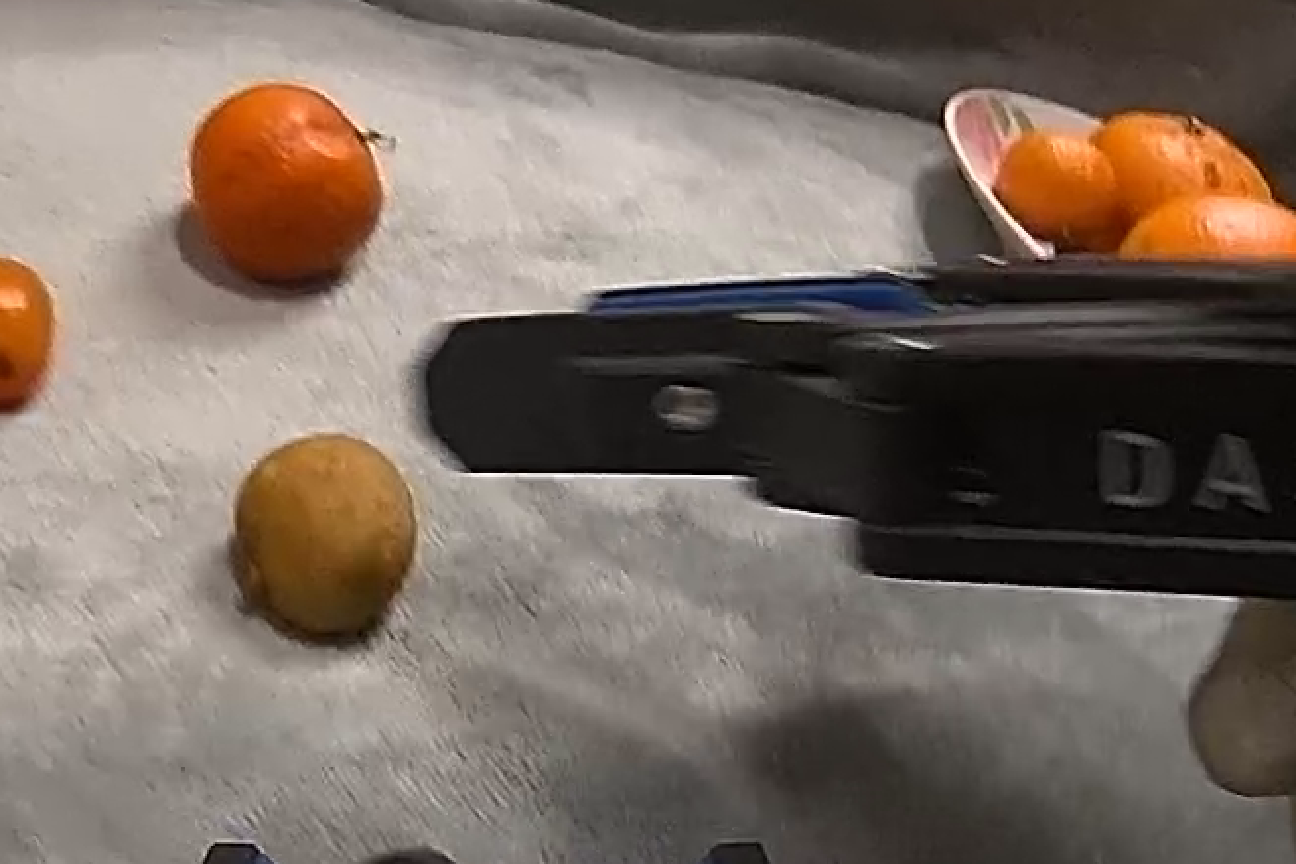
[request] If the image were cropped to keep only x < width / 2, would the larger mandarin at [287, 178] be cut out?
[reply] No
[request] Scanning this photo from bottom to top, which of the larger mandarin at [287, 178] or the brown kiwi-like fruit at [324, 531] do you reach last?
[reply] The larger mandarin
